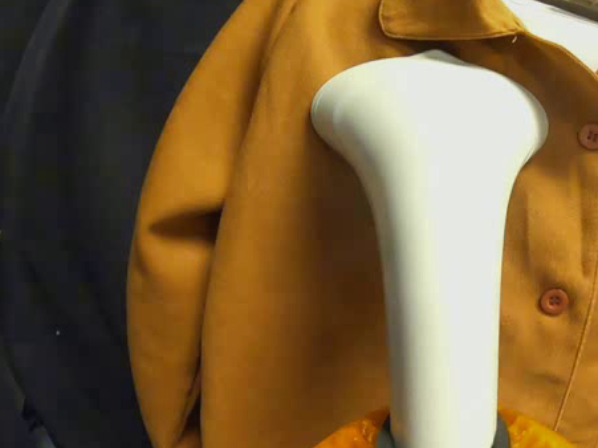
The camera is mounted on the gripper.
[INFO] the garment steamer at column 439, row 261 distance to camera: 5 inches
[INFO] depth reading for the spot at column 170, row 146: 9 inches
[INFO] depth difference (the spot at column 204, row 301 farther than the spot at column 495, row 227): 4 inches
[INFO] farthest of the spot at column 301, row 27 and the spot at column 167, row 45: the spot at column 167, row 45
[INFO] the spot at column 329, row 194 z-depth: 8 inches
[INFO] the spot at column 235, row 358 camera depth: 9 inches
